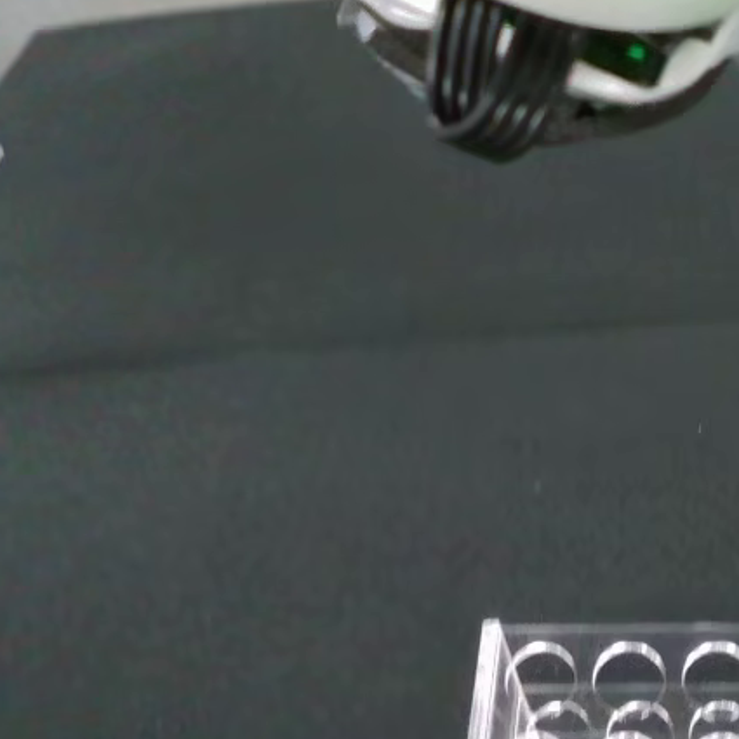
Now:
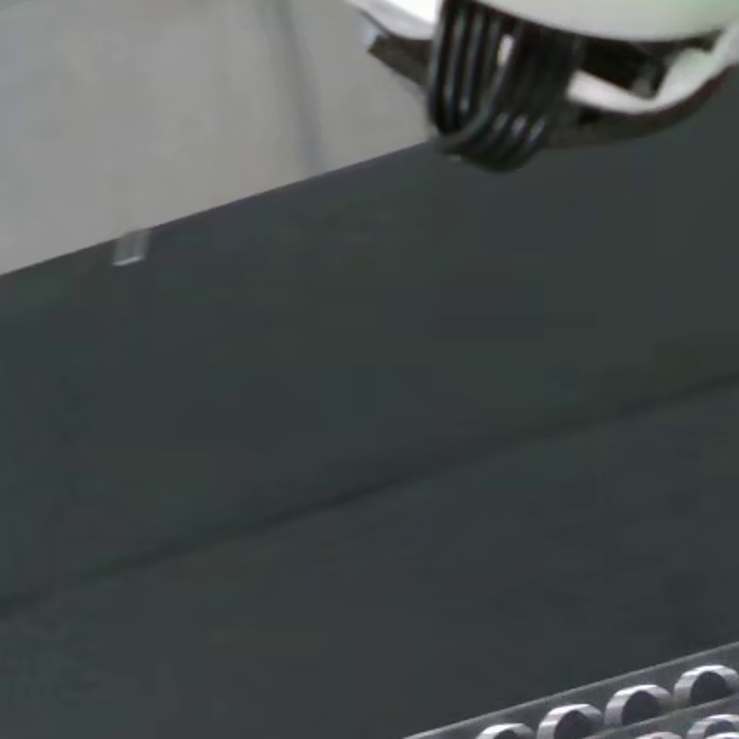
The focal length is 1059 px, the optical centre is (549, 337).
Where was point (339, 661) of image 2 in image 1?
[545, 513]
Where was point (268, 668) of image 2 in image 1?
[461, 500]
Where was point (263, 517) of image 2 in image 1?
[472, 333]
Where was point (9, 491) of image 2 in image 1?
[196, 244]
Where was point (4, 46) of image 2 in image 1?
out of view
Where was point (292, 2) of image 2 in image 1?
out of view
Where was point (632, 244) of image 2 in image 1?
out of view
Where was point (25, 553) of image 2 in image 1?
[204, 313]
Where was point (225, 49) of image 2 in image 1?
out of view
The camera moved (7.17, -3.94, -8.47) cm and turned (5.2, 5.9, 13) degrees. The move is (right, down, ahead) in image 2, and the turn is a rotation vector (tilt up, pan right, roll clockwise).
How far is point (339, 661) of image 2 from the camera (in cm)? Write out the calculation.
Same point in image 1: (545, 513)
Lens distortion: small
With the camera's turn undone = (545, 513) rotated by (-5.2, -5.9, -13) degrees = (487, 622)
Shift in x = 487 - 339 = 148 px
Pixels from centre = 487 - 549 = -62 px
Depth = (focal length · move right - pixels from centre · move ahead) / shift = (1059 · 7.17 - (-62) · (-8.47)) / 148 = (7593.03 - 525.14) / 148 = 7067.89 / 148 = 47.8 cm
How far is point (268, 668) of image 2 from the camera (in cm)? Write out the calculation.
Same point in image 1: (461, 500)
Lens distortion: small
With the camera's turn undone = (461, 500) rotated by (-5.2, -5.9, -13) degrees = (399, 631)
Shift in x = 399 - 268 = 131 px
Pixels from centre = 399 - 549 = -150 px
Depth = (focal length · move right - pixels from centre · move ahead) / shift = (1059 · 7.17 - (-150) · (-8.47)) / 131 = (7593.03 - 1270.5) / 131 = 6322.53 / 131 = 48.3 cm
